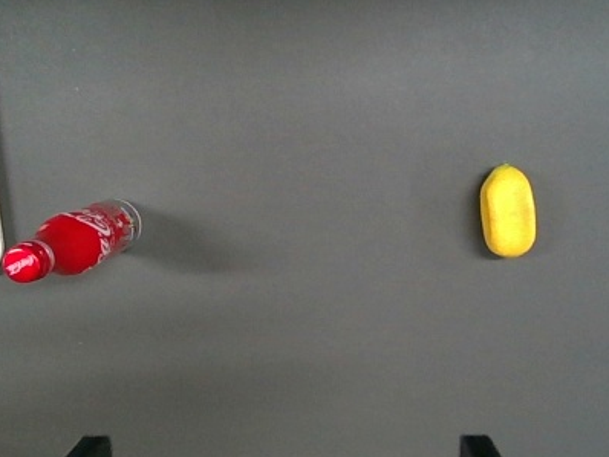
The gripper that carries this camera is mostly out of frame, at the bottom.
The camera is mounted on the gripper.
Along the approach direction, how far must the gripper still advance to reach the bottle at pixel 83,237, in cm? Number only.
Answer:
31.6
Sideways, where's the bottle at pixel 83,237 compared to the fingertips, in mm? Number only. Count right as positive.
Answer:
-177
